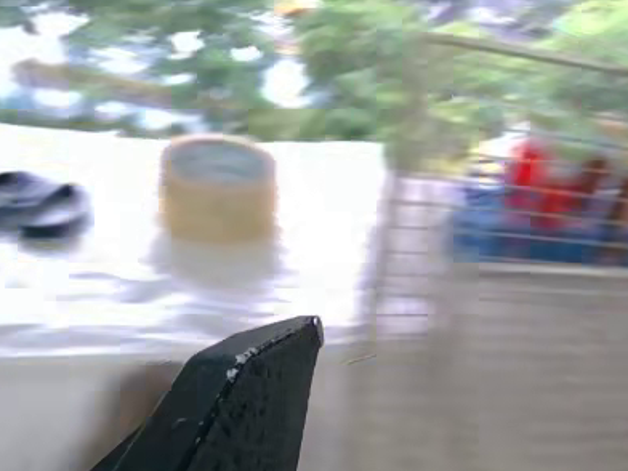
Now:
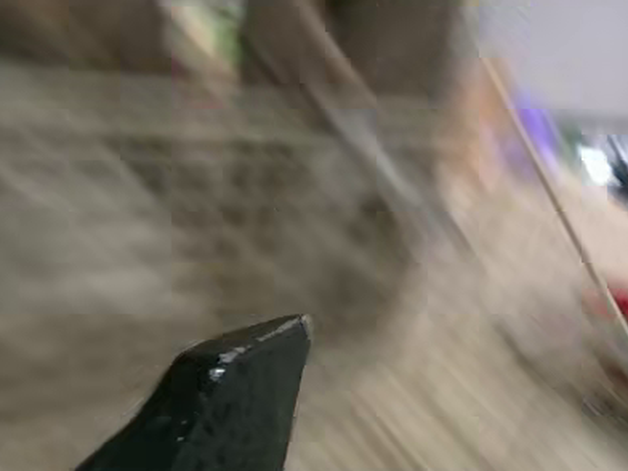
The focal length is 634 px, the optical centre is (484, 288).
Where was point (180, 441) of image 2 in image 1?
on the gripper
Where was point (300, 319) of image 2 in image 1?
on the gripper
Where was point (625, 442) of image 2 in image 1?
out of view
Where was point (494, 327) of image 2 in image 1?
out of view
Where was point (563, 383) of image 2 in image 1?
out of view
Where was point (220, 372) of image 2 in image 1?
on the gripper
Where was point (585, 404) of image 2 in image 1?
out of view
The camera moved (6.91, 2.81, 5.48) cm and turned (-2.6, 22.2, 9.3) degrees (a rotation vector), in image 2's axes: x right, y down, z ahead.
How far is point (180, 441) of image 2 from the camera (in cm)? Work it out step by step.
Same point in image 1: it moves with the camera, so can't triangulate
Depth by eye ~ 6.2 cm
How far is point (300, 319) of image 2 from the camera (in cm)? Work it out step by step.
Same point in image 1: it moves with the camera, so can't triangulate
Depth by eye ~ 10.2 cm
